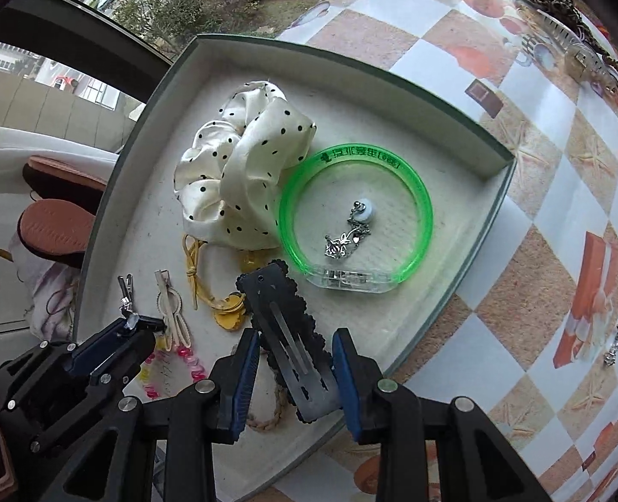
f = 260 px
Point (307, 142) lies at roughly 5 inches from the camera.
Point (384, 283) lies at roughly 5 inches from the camera.
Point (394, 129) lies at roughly 5 inches from the camera.
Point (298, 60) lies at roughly 5 inches from the camera.
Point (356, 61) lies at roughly 4 inches from the camera.
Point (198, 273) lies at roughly 6 inches from the camera.
